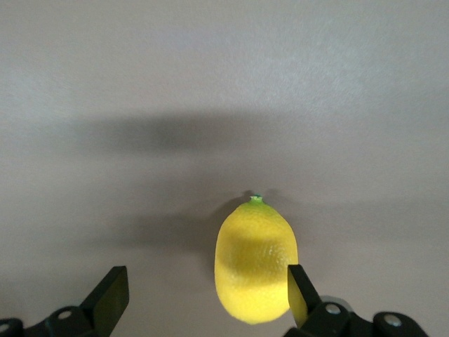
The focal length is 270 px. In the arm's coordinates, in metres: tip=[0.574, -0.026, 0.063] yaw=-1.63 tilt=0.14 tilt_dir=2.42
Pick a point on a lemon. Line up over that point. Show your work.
Lemon: pixel (256, 248)
Where the gripper would land: (214, 244)
Gap right in the image: about 0.029 m
Gap up in the image: about 0.005 m
Image right, in the arm's axes = (cos(yaw), sin(yaw)) = (cos(-1.63), sin(-1.63)) = (-0.059, -0.998)
Image up, in the arm's axes = (-sin(yaw), cos(yaw)) = (0.998, -0.059)
Move = gap right * image right + gap up * image up = 0.029 * (-0.059, -0.998) + 0.005 * (0.998, -0.059) = (0.003, -0.029) m
New position = tip + move = (0.574, -0.026) + (0.003, -0.029) = (0.577, -0.055) m
Length of the move = sqrt(0.003^2 + (-0.029)^2) = 0.029 m
Lined up already (within 0.02 m)? 0.029 >= 0.02, so no
